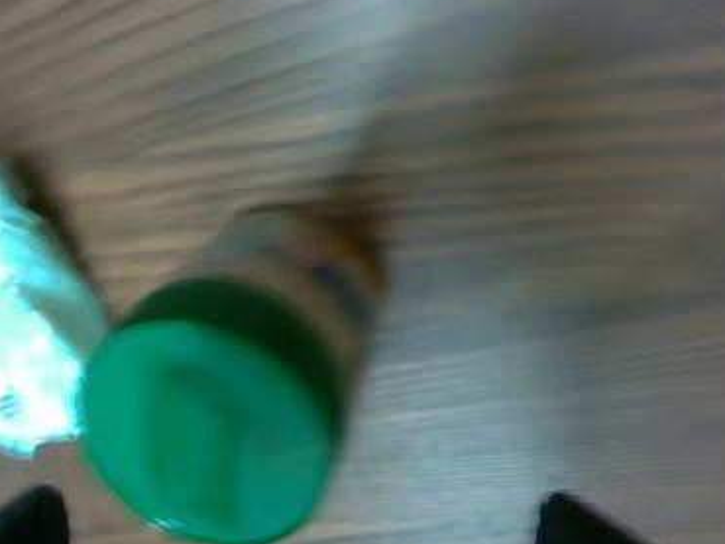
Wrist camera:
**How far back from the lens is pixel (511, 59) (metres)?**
around 0.18 metres

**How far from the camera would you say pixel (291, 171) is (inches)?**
around 8 inches

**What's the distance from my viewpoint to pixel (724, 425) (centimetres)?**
around 21 centimetres

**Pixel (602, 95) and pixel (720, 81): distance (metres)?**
around 0.03 metres

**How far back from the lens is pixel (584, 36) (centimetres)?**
around 18 centimetres

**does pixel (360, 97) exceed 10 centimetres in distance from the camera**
yes

